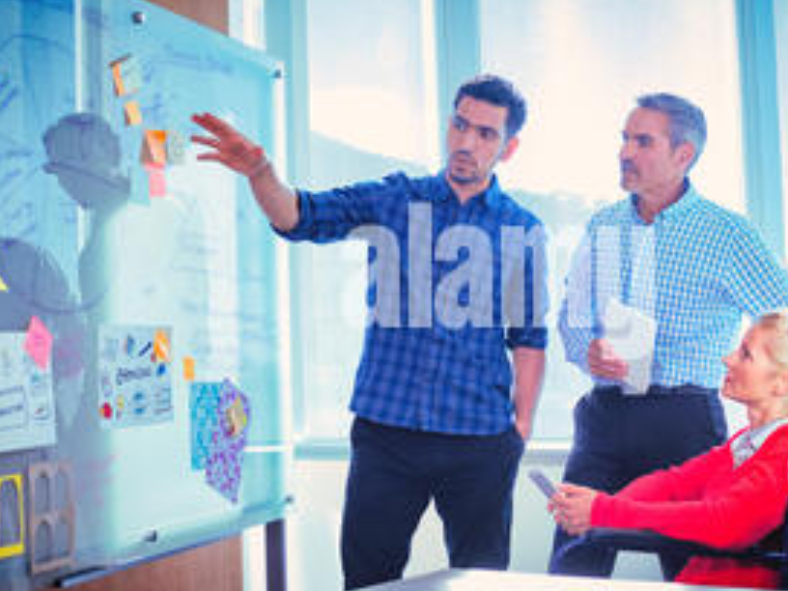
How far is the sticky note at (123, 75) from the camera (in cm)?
174.6
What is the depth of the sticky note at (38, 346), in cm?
153.2
